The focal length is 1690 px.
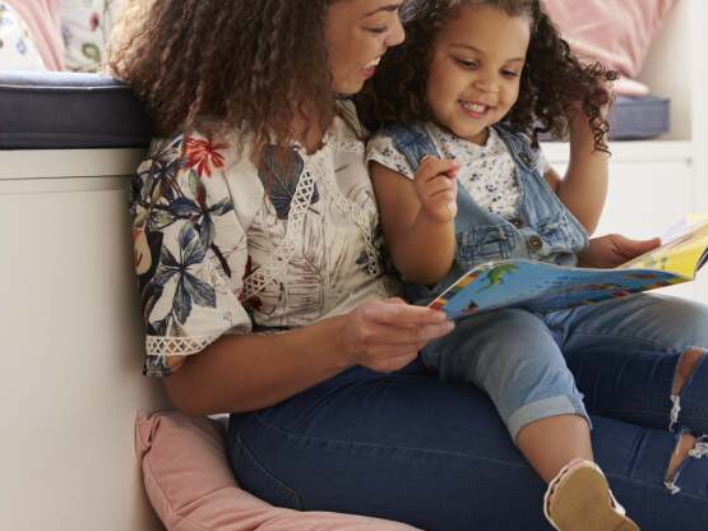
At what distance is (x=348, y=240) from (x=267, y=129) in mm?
167

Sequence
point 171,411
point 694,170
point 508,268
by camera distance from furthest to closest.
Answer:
point 694,170, point 171,411, point 508,268

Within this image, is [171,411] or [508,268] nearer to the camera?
[508,268]

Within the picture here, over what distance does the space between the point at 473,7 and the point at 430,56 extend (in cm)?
8

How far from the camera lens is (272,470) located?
184cm

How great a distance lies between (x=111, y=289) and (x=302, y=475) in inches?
11.4

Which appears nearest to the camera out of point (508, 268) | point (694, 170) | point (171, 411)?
point (508, 268)

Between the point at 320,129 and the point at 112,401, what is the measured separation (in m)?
0.37

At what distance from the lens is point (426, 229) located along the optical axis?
1786 millimetres

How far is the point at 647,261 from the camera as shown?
5.55ft

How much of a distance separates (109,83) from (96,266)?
197 millimetres

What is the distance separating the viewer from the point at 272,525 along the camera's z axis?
1.80 meters

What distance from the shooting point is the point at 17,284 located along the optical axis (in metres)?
1.73

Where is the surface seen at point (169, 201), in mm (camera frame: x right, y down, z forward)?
(-194, -68, 1775)

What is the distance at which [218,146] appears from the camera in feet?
5.88

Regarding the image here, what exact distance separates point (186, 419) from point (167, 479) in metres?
0.08

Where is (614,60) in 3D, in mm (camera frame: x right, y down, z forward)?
(504, -397, 3245)

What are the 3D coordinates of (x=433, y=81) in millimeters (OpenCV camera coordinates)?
(92, -214, 1949)

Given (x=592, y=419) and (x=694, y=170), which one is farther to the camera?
(x=694, y=170)

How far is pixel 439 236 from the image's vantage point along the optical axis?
5.85 ft

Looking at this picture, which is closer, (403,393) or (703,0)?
(403,393)

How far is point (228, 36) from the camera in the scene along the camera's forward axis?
176 cm

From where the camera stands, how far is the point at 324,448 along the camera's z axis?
1.80m
